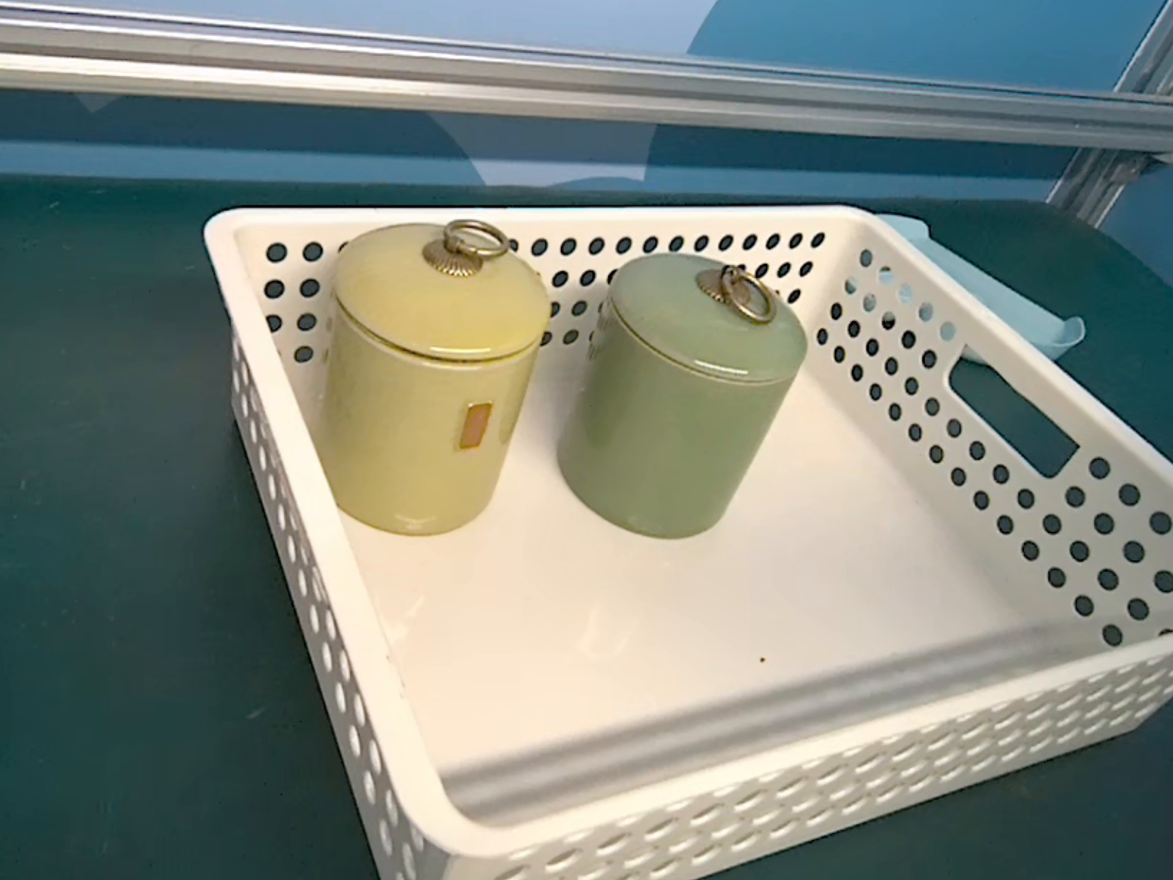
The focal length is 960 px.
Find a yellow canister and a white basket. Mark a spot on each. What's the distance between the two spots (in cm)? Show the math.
Yellow canister: at (440, 303), depth ~ 32.5 cm
White basket: at (613, 708), depth ~ 32.9 cm
Difference across the image ~ 14.1 cm
Depth difference = 32.9 - 32.5 = 0.4 cm
Distance = sqrt(difference across the image**2 + depth difference**2) = sqrt(14.1**2 + 0.4**2) = 14.1 cm
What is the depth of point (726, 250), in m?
0.466
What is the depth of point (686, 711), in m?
0.334
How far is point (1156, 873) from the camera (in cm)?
32.9
